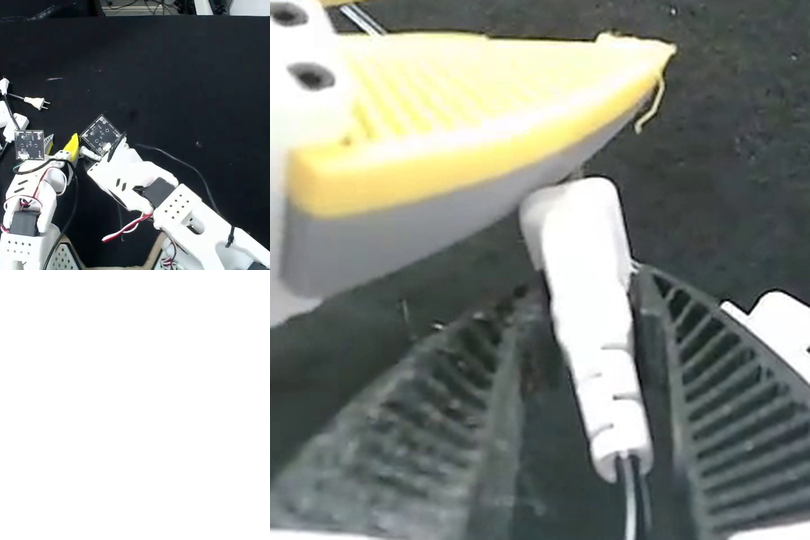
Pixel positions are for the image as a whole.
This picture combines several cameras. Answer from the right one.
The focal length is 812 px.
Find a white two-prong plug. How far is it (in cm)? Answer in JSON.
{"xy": [586, 332], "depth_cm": 11.2}
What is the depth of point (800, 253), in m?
0.213
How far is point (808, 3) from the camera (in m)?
0.244
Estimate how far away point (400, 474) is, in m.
0.085
